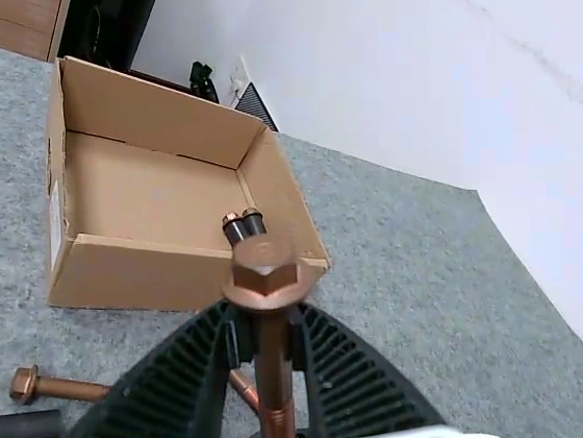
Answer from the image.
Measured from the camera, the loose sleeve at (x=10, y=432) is 23.7 cm away.
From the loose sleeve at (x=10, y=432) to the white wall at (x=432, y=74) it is 78.9 cm.
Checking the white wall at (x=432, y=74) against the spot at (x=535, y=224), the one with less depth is the spot at (x=535, y=224).
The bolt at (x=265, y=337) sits 11.7 cm from the camera.
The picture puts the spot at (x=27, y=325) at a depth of 29.8 cm.
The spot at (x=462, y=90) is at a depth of 78.1 cm.
